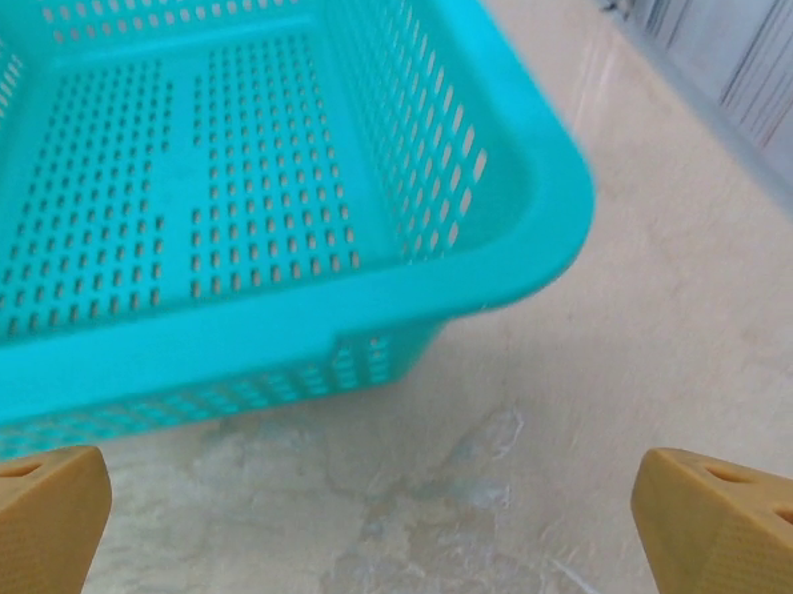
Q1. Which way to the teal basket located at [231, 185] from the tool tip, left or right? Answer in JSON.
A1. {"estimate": "left"}

